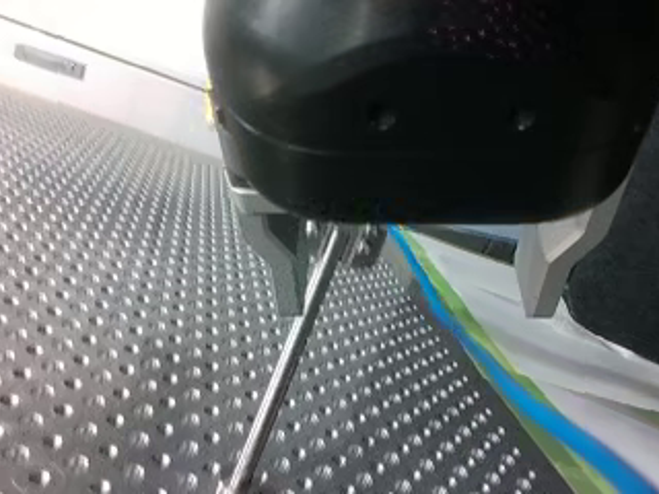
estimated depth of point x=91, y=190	20.7 in.
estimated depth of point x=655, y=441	18.2 in.
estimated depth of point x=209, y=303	15.9 in.
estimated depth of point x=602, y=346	29.2 in.
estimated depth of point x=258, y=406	12.1 in.
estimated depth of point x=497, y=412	15.8 in.
